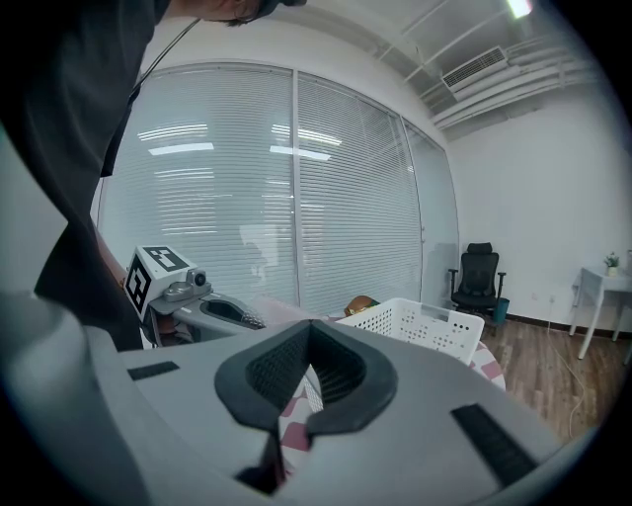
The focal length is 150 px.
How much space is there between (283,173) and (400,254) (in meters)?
0.966

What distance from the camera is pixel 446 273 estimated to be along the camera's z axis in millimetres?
1408

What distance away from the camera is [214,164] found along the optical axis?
0.573 meters

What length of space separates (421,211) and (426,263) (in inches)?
18.62

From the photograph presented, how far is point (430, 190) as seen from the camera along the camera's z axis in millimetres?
1226

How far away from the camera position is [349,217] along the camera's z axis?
842mm

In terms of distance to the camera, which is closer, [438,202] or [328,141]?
[328,141]

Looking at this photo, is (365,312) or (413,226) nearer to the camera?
(365,312)

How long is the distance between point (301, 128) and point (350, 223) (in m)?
0.626

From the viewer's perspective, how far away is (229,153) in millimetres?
595

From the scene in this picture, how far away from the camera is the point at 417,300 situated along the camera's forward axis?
1.144 meters

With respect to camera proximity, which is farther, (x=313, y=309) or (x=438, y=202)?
(x=438, y=202)

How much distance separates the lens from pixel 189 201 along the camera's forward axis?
53.9cm

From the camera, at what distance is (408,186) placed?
3.516 feet

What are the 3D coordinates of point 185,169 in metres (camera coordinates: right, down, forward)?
(-0.601, -0.368, 0.520)

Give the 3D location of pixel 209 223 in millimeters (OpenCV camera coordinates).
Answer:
(-459, -107, 579)

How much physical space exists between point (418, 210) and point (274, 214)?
47.18 inches

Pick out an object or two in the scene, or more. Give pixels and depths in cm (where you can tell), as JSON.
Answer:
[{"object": "black office chair", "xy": [479, 277]}, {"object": "basket", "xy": [424, 321], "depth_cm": 32.0}]
